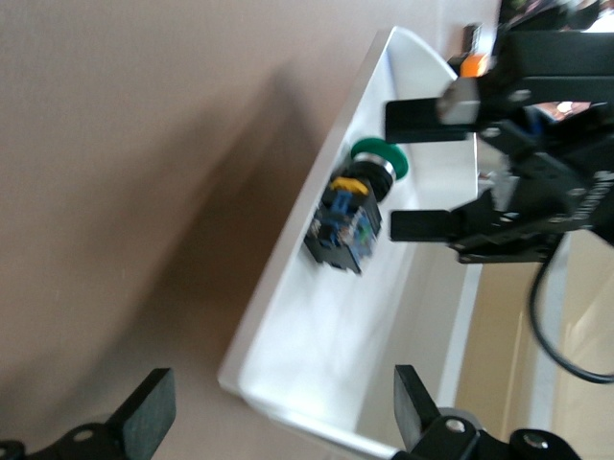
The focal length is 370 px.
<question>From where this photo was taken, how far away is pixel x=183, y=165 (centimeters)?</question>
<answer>22.3 cm</answer>
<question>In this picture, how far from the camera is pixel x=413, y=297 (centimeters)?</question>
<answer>37.2 cm</answer>
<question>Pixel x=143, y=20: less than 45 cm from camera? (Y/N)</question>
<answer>Y</answer>
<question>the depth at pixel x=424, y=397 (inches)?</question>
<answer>4.8 in</answer>
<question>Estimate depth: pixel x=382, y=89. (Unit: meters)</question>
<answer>0.279 m</answer>
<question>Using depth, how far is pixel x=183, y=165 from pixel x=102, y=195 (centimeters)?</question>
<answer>5.4 cm</answer>
